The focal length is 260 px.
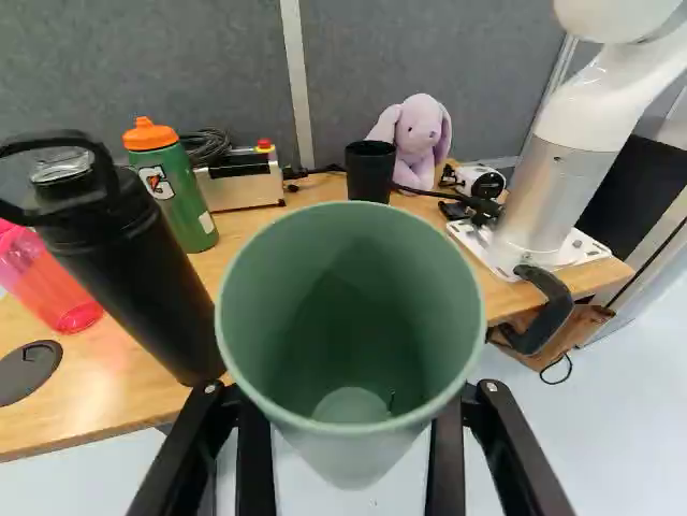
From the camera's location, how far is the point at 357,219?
11.0 centimetres

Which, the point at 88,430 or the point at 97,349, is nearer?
the point at 88,430

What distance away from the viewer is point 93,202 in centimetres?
13.9

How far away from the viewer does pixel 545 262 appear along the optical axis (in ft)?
1.420

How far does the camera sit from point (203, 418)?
0.345ft

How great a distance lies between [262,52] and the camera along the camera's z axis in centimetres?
56.3

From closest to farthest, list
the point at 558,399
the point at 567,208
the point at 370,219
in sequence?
the point at 370,219, the point at 567,208, the point at 558,399

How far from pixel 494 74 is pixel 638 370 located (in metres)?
1.290

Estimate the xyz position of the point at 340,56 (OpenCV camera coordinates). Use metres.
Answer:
(-0.027, -0.513, 0.613)

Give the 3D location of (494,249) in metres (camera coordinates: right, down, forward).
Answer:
(0.262, -0.035, 0.472)

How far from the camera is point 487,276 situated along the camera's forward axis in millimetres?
433

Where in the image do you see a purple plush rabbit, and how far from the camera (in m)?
(419, 135), 0.566 m

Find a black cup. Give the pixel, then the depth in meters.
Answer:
(371,172), 0.407 meters

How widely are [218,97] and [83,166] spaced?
591mm

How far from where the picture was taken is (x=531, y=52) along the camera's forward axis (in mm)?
760

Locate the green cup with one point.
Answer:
(350, 313)

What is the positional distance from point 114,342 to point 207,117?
0.541m

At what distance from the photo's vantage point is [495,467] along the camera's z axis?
0.104 meters

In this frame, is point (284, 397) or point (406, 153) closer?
point (284, 397)

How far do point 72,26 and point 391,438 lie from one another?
83.8 centimetres
